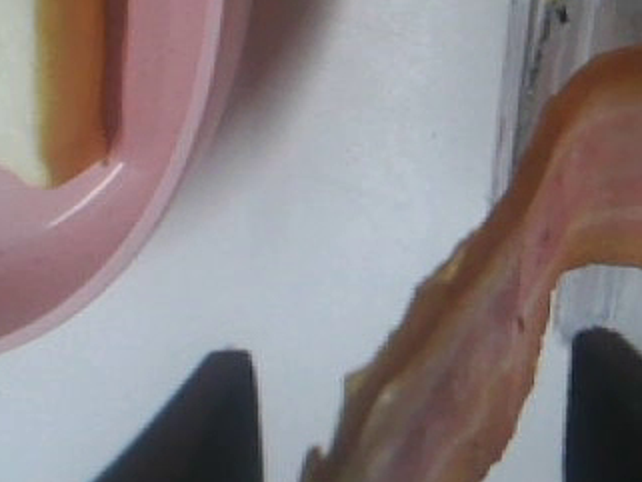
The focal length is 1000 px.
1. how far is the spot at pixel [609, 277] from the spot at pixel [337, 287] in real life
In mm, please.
57 millimetres or so.
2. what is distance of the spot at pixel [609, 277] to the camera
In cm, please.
Approximately 19.0 centimetres.
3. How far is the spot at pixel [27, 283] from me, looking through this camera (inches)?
Roughly 8.4 inches.
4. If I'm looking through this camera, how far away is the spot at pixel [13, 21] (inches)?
Estimated at 7.2 inches.
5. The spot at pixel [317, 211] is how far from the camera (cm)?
20.7 centimetres.
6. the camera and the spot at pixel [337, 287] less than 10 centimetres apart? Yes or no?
no
